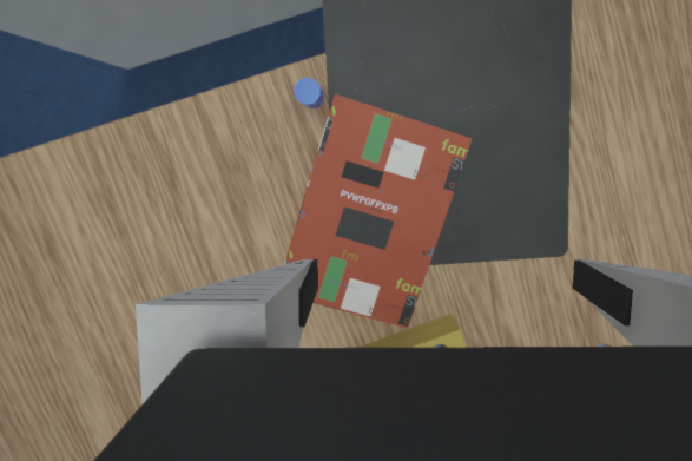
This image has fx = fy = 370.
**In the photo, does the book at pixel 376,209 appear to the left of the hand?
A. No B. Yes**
B

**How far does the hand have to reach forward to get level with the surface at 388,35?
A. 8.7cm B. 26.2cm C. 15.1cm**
B

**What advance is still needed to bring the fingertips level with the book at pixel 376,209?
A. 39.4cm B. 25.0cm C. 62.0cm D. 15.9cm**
B

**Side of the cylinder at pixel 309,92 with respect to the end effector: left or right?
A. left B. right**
A

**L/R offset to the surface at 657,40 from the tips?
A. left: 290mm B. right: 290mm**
B

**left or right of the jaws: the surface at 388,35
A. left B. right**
A

